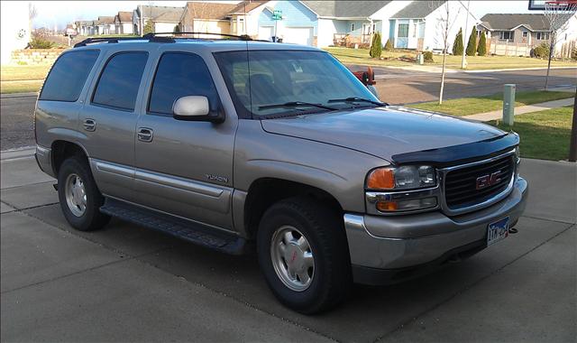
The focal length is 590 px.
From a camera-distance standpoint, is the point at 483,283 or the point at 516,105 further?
the point at 516,105

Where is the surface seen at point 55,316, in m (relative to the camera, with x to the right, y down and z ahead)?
(-1.67, 1.03, 4.25)

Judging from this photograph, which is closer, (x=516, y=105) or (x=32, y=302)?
(x=32, y=302)

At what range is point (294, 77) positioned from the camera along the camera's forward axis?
502 cm

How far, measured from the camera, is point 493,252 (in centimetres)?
535

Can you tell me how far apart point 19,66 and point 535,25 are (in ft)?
108

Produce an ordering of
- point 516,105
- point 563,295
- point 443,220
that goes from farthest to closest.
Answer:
point 516,105 > point 563,295 > point 443,220

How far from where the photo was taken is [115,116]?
551 cm

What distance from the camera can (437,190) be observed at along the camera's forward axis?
3.72 meters

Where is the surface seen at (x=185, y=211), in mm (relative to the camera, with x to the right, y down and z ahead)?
(-851, 331, 4902)

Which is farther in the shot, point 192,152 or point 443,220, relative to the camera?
point 192,152

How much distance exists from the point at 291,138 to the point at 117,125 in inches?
81.9

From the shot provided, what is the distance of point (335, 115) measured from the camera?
458 centimetres

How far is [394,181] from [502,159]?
114 cm

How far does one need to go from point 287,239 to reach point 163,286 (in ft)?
3.94

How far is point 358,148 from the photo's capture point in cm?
379

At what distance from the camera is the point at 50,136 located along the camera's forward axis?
6395mm

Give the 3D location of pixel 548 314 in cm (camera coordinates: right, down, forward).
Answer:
(179, 98, 409)

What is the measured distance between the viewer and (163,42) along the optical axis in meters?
5.39

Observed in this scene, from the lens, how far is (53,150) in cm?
645

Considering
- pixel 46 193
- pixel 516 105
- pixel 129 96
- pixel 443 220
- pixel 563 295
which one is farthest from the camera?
pixel 516 105

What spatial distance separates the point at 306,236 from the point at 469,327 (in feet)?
4.04

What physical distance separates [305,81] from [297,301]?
1898 millimetres
